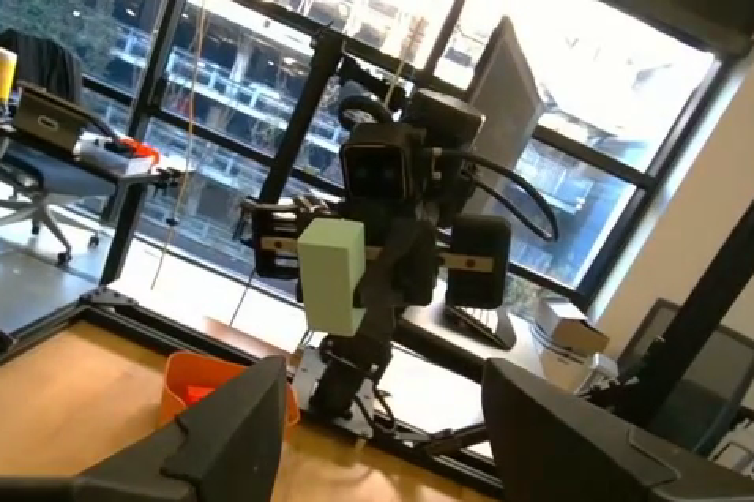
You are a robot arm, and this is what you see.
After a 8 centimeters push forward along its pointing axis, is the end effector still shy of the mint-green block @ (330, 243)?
yes
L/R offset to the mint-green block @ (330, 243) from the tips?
1.2 centimeters left
